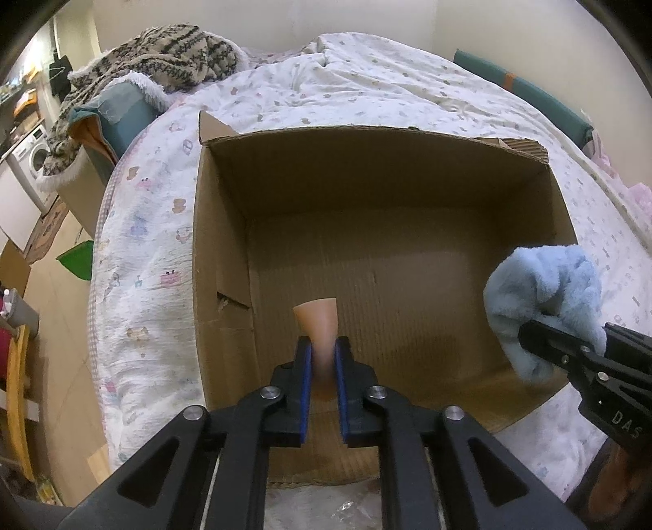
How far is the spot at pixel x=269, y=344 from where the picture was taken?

Approximately 7.6 in

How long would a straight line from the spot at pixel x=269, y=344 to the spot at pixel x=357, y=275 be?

Approximately 3.6 in

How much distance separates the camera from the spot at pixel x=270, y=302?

Approximately 8.0 in

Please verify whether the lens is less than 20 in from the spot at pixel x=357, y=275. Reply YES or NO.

YES

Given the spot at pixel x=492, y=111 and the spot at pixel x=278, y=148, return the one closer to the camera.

The spot at pixel x=278, y=148

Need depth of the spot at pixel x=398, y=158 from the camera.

Approximately 5.9 in

